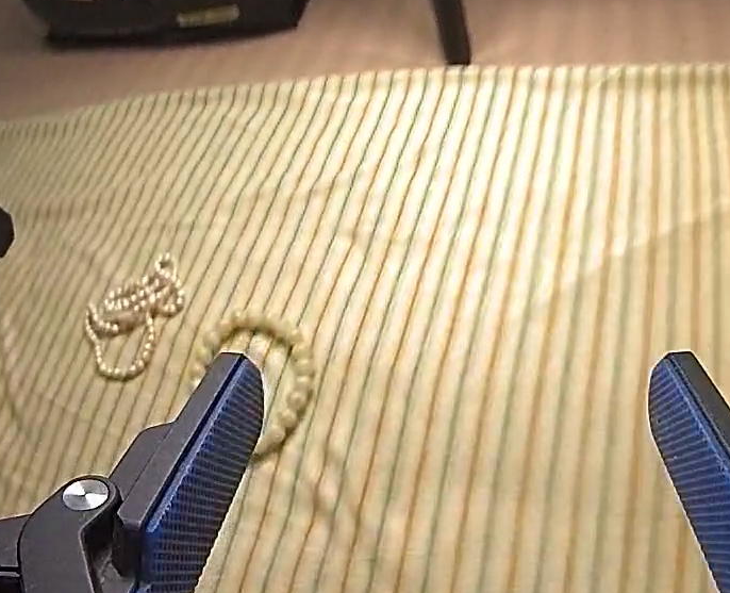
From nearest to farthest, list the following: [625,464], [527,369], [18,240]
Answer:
[625,464] < [527,369] < [18,240]

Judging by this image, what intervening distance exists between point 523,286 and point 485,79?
127 mm

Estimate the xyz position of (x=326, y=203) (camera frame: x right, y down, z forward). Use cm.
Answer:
(-1.9, -4.3, 30.8)

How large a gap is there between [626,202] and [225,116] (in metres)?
0.225

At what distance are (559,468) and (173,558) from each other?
0.168 meters

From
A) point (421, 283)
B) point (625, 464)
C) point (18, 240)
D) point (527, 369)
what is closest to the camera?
point (625, 464)

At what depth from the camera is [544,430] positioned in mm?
227

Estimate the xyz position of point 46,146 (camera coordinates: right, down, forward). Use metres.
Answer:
(-0.215, -0.090, 0.392)

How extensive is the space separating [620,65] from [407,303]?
16.8cm

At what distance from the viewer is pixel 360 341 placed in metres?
0.265

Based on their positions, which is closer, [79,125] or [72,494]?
[72,494]

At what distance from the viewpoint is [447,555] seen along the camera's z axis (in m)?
0.215

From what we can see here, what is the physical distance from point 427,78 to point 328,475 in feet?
0.685

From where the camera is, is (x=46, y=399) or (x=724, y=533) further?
(x=46, y=399)

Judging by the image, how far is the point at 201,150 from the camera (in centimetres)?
34.9

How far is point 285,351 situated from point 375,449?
0.189 ft

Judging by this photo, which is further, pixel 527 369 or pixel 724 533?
pixel 527 369

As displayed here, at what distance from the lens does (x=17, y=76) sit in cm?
45.6

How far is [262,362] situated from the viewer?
270 millimetres

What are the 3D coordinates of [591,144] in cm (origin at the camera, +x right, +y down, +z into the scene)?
(10.5, -7.0, 28.6)

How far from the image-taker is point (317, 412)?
0.836 feet

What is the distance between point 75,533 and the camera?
7.6 cm

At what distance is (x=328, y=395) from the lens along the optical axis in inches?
10.10
